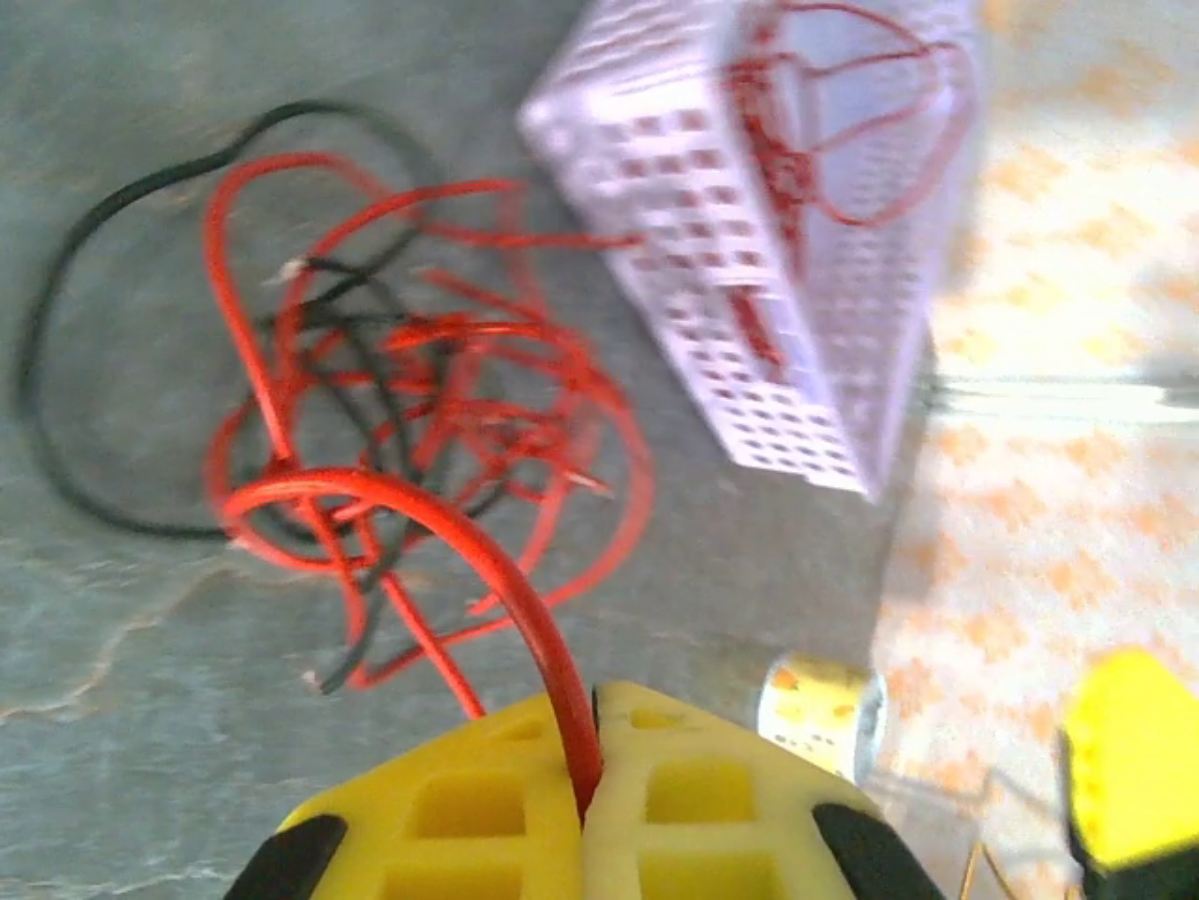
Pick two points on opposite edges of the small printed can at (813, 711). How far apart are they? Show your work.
True span ≈ 9.0 cm
Edges: (761, 694), (882, 734)
Span in the image = sqrt((882 - 761)^2 + (734 - 694)^2) = 127 px
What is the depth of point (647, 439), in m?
0.352
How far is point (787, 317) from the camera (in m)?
0.272
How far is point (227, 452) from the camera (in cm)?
19.1
